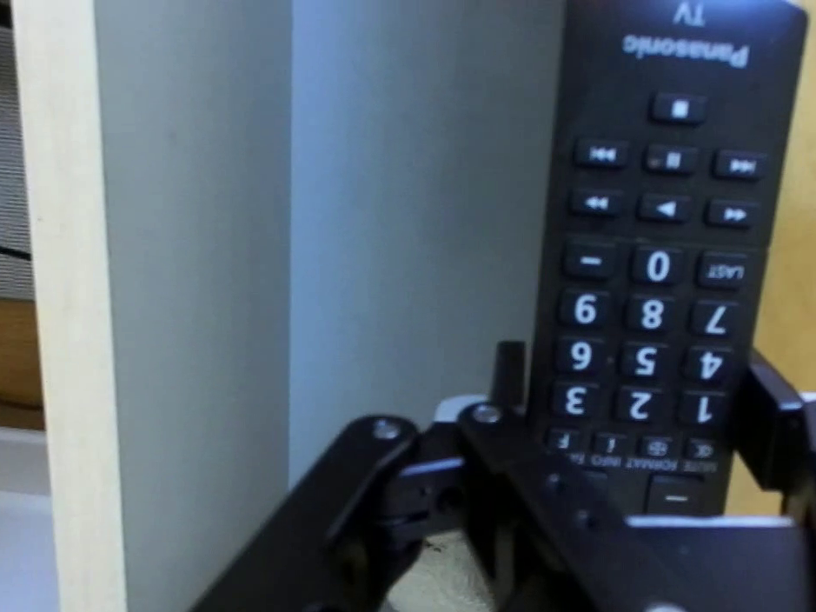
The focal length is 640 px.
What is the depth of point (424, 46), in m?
0.382
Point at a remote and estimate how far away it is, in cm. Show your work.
Position in the image: (662, 236)
Opposite edges: (543, 239), (766, 263)
Size in pixels = sqrt((766 - 543)^2 + (263 - 239)^2) = 224 px
Physical size: about 4.9 cm
Distance = focal length * physical size / size in pixels = 640 * 4.9 / 224 = 14.0 cm
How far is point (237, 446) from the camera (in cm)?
36.4
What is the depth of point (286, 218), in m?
0.399
